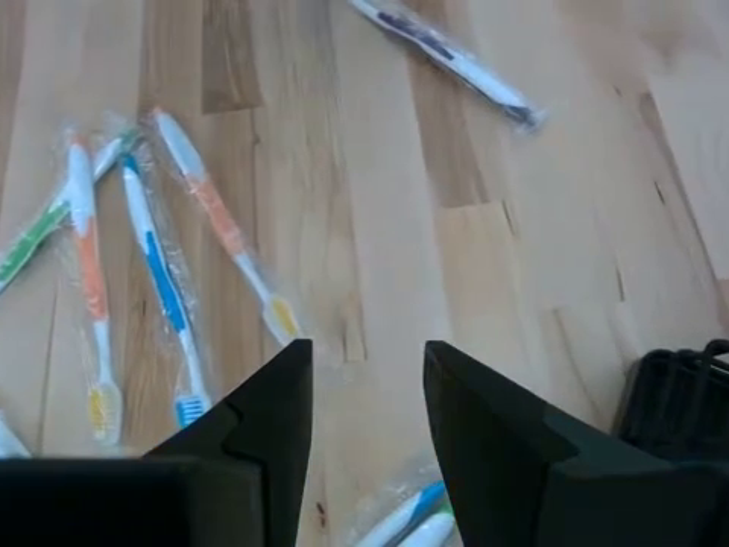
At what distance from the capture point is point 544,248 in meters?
0.267

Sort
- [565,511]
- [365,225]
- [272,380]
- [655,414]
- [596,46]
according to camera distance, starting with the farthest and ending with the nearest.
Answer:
[596,46], [365,225], [655,414], [272,380], [565,511]

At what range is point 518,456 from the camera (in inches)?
2.56

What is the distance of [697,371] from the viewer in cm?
21.6

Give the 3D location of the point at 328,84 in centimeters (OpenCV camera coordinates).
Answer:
(-2.3, -11.7, 30.6)

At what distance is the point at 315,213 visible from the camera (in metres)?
0.278

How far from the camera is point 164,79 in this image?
1.028 ft

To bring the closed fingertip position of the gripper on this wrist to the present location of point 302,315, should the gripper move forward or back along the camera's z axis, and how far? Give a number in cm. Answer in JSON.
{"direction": "forward", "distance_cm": 15.1}

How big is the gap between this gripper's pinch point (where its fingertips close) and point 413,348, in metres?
0.146

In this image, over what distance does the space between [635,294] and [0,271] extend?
34.9 centimetres

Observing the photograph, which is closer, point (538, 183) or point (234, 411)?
point (234, 411)

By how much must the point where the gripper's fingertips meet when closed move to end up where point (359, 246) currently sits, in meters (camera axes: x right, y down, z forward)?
(-0.005, -0.033, 0.161)

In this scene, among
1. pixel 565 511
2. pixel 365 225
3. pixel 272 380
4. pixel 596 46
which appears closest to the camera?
pixel 565 511

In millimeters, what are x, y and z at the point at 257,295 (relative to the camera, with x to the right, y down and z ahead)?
(-59, 12, 265)

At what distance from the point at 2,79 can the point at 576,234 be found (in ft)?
1.256

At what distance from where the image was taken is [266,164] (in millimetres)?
290

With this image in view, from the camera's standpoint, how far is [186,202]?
0.932 ft

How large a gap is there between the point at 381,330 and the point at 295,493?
0.175 metres

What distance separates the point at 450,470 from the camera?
0.089 m

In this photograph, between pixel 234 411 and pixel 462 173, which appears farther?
pixel 462 173

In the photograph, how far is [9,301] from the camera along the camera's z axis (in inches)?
10.61

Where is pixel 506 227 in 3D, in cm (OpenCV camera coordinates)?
(7.5, -2.5, 27.1)

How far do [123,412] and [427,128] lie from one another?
0.230 m

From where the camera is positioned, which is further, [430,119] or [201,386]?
[430,119]

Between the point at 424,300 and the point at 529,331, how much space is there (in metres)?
0.054

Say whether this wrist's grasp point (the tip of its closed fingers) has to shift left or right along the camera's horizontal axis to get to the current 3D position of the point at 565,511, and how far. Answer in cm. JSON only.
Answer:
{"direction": "right", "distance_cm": 2.1}

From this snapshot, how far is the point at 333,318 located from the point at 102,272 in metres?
0.137
